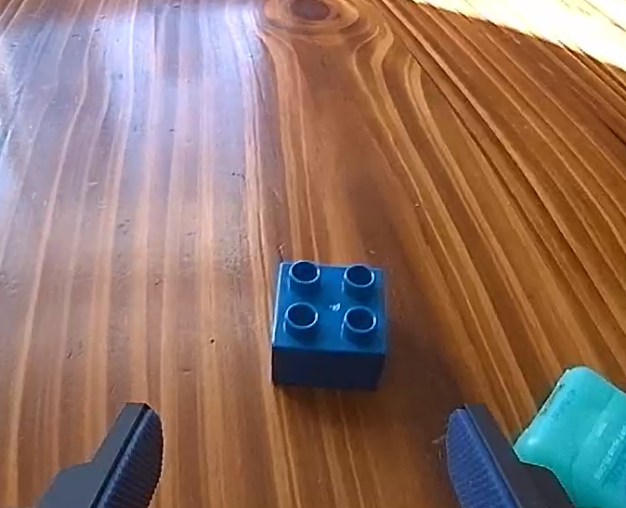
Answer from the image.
Operator: Work out how much farther point (237,144) lies from the camera than point (20,286) does. In centimeters, please. Format: JSON
Robot: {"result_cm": 6.2}
Operator: How far does point (505,147) lie from the point of view of this shot, in centimeters? Format: JSON
Robot: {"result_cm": 25.8}
Operator: What's the length of the vector from point (20,286) to point (505,147), in centimeters? Format: JSON
Robot: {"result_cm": 21.7}
Operator: Compute the depth of point (205,407) in camera coordinates. In centimeters, please. Format: JSON
Robot: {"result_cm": 15.7}
